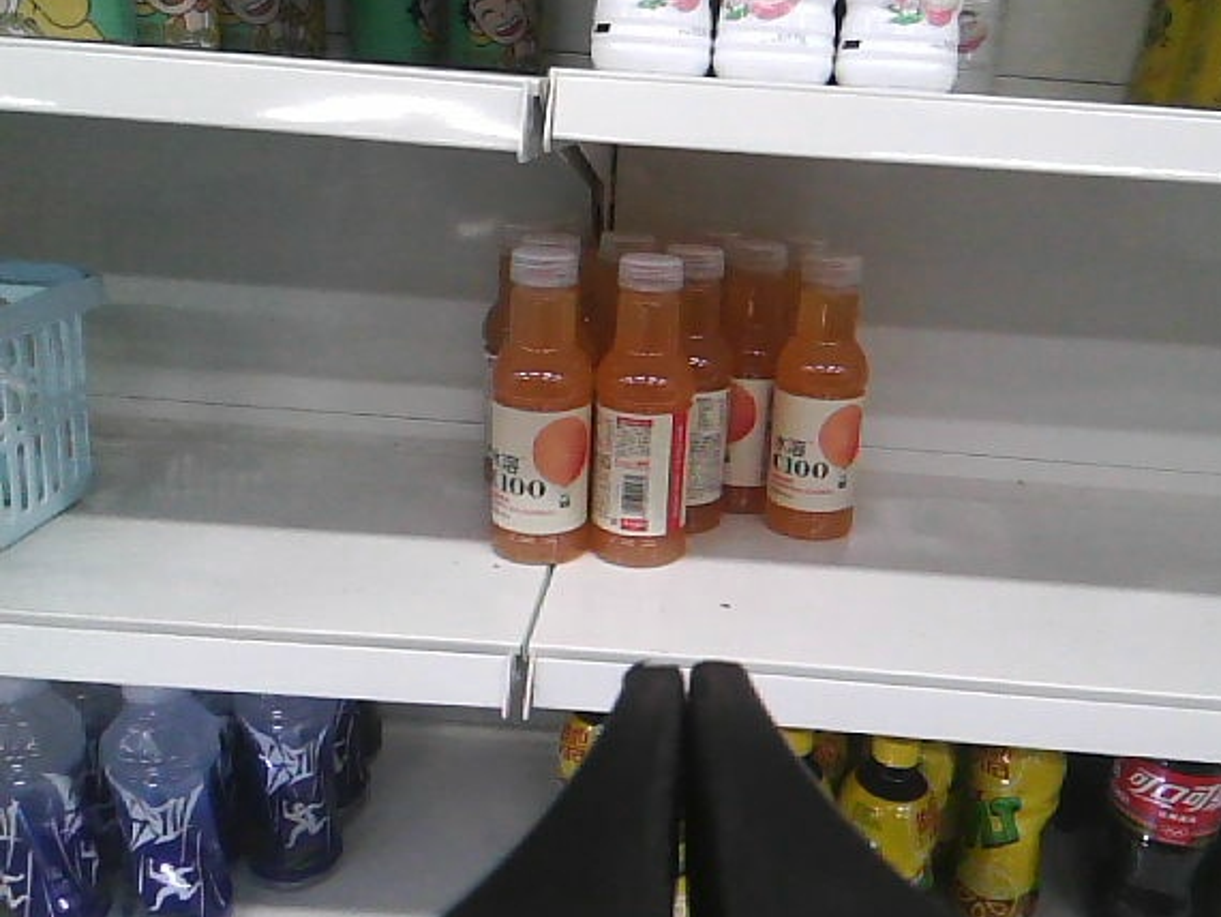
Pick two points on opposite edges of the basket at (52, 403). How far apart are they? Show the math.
Physical span ~ 16.4 cm
Edge pixels: (52, 264), (52, 515)
Apparent span = 515 - 264 = 251 px
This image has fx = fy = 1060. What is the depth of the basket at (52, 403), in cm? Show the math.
Distance from the camera = focal length * physical span / apparent span = 1060 * 16.4 / 251 = 69.3 cm
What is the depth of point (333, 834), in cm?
81.8
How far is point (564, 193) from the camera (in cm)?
83.2
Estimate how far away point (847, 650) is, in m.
0.602
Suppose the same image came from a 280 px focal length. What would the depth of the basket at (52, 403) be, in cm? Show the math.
Distance from the camera = focal length * physical span / apparent span = 280 * 16.4 / 251 = 18.3 cm
